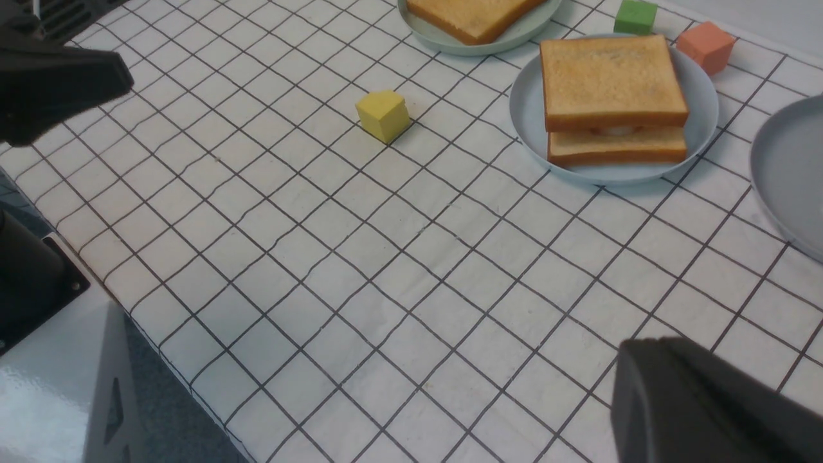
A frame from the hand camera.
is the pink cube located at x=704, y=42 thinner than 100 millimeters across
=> Yes.
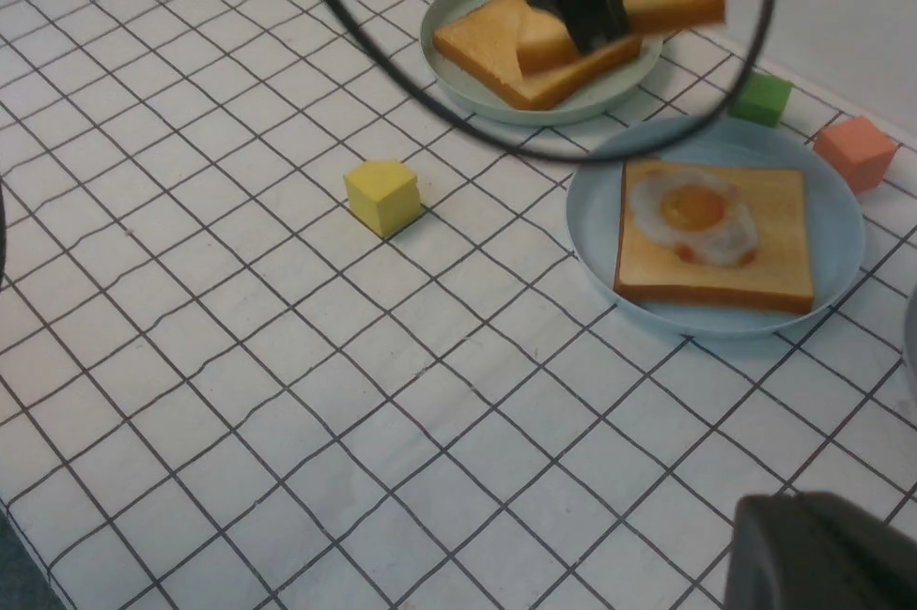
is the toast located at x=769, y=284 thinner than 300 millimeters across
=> Yes.
